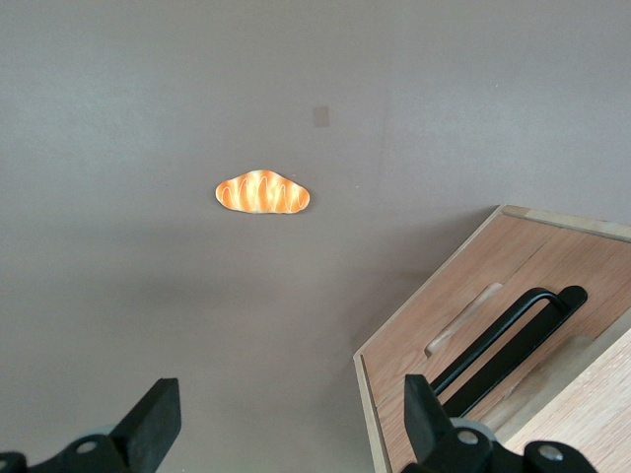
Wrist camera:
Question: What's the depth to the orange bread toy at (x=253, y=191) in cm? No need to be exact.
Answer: Maybe 57 cm.

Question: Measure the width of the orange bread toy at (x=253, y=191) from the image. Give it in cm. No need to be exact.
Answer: That'd be about 6 cm.

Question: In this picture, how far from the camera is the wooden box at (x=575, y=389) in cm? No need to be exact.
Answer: It's about 29 cm away.

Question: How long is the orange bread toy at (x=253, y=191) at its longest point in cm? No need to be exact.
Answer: 13 cm end to end.

